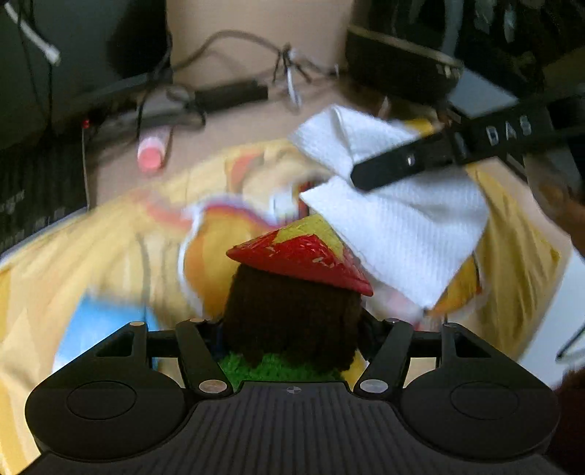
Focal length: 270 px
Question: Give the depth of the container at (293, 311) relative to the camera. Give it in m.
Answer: Estimated at 0.114 meters.

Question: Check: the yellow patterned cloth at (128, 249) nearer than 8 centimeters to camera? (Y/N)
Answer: N.

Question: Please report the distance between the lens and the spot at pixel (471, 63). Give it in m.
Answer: It's 0.377 meters away.

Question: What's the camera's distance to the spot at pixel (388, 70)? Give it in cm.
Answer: That's 31.4 centimeters.

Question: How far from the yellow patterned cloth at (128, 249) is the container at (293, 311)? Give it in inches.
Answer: Straight line: 6.5 inches.

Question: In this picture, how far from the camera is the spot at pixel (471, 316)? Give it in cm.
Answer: About 18.7 centimeters from the camera.

